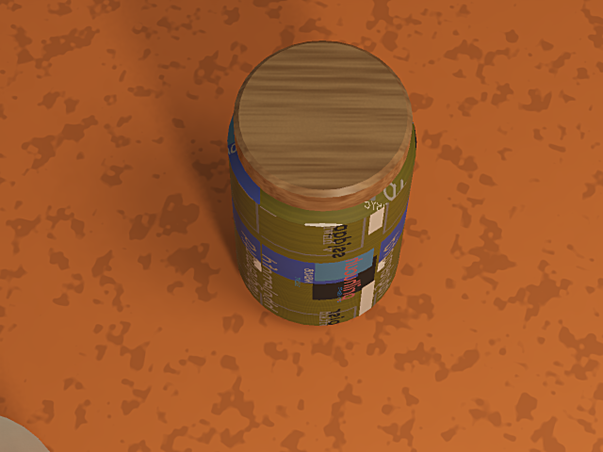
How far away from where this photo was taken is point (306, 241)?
1.801ft

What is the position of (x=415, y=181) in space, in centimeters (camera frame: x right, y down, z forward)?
(5.0, -2.0, 66.1)

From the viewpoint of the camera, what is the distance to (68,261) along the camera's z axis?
643 mm

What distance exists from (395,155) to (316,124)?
0.03 metres

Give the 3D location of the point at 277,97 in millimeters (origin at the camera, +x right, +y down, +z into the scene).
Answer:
(-9, -46, 536)

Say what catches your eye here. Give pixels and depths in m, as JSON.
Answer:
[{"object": "jar", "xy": [320, 180], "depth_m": 0.522}]

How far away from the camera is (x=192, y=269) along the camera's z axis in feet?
2.11

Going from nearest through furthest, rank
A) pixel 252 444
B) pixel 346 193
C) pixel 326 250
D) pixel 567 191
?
1. pixel 346 193
2. pixel 326 250
3. pixel 252 444
4. pixel 567 191

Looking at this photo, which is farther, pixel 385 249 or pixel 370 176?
pixel 385 249

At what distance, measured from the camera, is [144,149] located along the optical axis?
26.25 inches

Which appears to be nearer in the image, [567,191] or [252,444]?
[252,444]

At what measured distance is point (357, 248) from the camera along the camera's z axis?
560mm

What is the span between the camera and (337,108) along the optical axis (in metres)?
0.53

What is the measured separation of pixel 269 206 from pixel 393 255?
0.08 m

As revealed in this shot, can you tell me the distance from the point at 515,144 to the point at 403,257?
76 mm

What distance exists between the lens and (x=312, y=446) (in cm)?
60.9

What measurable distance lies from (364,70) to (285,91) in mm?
30

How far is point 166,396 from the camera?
0.62 m
